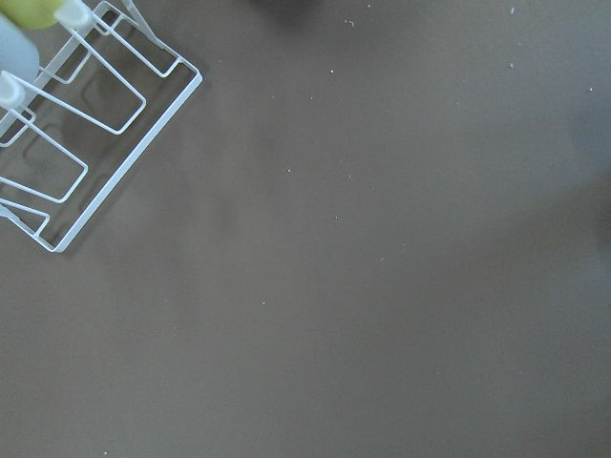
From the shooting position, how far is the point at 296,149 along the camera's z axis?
17.44 inches

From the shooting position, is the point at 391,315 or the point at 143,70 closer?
the point at 391,315

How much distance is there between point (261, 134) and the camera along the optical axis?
1.463ft

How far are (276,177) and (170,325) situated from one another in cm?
17.6

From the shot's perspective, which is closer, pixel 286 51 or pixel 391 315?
pixel 391 315

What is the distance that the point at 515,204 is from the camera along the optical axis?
0.43 metres

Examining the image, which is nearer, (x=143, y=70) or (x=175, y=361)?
(x=175, y=361)

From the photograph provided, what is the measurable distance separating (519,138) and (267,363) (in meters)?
0.33

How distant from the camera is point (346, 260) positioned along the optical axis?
0.43 metres

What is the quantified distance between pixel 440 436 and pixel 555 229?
8.80 inches

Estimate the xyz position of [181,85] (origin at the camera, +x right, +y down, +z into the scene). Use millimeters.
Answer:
(-126, -149, 453)

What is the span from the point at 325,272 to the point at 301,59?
0.22m

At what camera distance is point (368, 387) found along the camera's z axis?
414mm

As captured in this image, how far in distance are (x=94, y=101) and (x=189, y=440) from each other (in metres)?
0.35

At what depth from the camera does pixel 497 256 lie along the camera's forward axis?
1.394 feet

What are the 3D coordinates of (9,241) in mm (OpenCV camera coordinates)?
(-295, 10, 440)

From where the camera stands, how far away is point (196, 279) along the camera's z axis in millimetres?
431

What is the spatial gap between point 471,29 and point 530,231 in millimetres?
213

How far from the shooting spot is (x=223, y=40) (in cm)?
45.8

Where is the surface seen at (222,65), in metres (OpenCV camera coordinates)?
(-0.085, -0.171, 0.455)

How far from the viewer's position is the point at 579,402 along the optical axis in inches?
16.01
